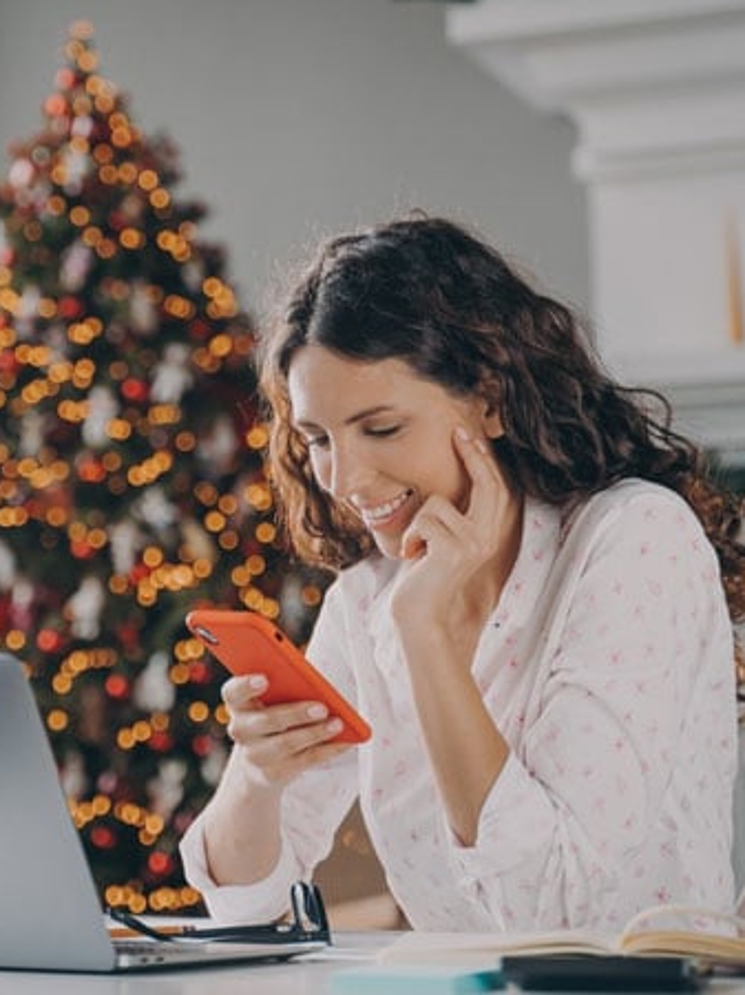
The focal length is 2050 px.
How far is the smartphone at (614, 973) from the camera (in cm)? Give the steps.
Edges: (500, 973), (701, 973)
Actual span across the line of sight ~ 10.9 cm
Apparent span = 701 - 500 = 201 px
Depth = focal length * actual span / apparent span = 2050 * 10.9 / 201 = 111.2 cm
